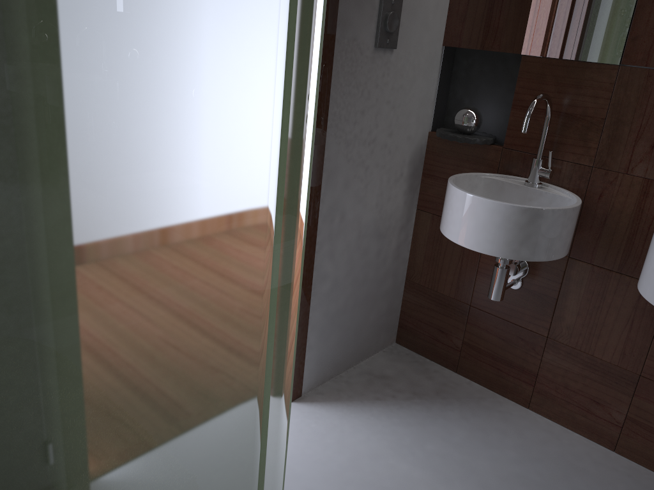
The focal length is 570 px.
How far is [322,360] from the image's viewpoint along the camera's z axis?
2.15m

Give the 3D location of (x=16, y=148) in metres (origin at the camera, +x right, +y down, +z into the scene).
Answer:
(-0.22, -0.07, 0.40)

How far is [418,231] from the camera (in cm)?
235

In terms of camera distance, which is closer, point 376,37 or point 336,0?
point 336,0

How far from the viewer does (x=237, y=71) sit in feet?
1.72

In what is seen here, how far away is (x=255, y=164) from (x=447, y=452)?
63.5 inches

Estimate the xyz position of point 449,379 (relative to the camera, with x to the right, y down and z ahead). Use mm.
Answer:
(501, 553, 2319)

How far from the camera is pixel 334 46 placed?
66.3 inches

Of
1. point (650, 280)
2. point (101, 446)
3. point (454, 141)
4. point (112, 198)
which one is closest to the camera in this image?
point (112, 198)

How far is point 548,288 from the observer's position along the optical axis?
2023 mm

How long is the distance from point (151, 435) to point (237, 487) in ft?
0.63

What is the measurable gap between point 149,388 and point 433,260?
187 centimetres

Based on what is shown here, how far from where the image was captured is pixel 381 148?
6.62 feet

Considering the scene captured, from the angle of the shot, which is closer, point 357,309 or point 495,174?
point 495,174

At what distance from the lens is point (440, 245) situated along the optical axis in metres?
2.29

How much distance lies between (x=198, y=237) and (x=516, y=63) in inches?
71.9

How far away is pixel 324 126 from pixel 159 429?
130cm

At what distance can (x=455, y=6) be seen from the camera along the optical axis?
6.69 feet

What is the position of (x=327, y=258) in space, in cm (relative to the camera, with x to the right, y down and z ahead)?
(0, 5, 198)

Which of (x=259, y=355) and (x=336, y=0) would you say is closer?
(x=259, y=355)

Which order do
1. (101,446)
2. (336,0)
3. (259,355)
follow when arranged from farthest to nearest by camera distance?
(336,0) > (259,355) > (101,446)

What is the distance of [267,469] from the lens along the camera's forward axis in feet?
2.50

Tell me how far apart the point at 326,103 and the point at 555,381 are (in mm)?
1305
